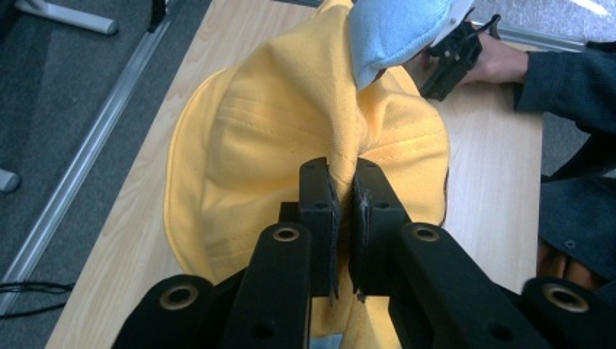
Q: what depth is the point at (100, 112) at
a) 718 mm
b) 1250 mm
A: b)
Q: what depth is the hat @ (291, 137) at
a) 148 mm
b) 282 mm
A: a)
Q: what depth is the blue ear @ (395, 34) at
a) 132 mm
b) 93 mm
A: b)
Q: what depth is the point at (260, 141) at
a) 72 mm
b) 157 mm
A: b)
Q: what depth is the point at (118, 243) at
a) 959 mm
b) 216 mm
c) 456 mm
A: c)
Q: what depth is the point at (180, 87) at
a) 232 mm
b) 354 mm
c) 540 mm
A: c)
